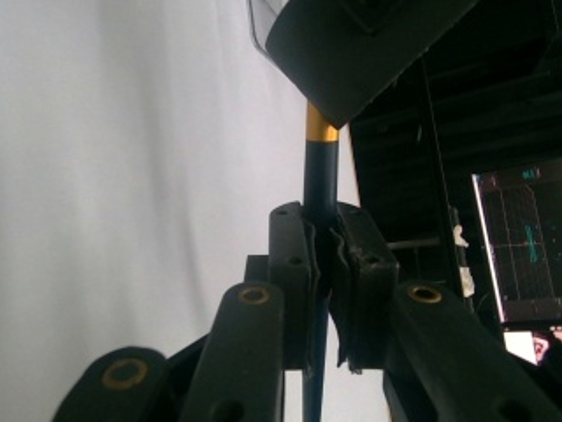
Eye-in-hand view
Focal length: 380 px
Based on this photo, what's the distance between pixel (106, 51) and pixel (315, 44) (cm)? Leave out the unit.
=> 9.5
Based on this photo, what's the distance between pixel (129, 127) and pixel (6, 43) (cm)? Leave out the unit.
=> 4.3
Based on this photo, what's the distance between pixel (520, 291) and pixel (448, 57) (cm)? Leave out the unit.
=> 92.9
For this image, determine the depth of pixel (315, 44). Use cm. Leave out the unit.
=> 7.2
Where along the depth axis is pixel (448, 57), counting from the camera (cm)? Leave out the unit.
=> 135.8
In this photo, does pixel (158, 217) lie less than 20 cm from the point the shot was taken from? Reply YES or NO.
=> YES
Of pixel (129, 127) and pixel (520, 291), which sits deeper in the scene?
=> pixel (520, 291)
